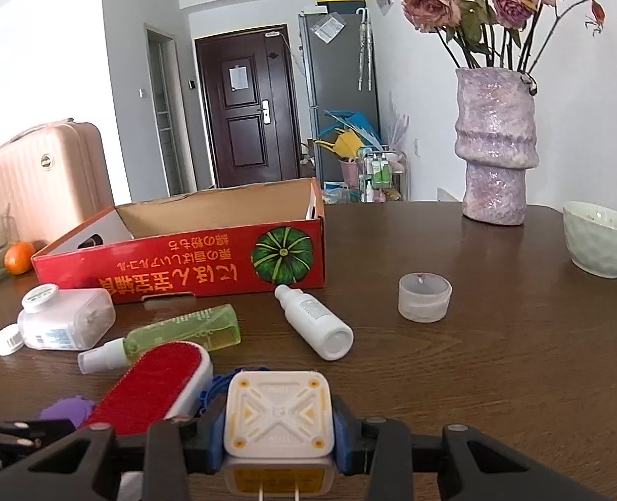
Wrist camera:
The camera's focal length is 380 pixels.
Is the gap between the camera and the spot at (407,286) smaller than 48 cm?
Yes.

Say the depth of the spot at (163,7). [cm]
It's roughly 334.0 cm from the lens.

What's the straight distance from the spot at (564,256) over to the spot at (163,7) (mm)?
Just about 4442 mm.

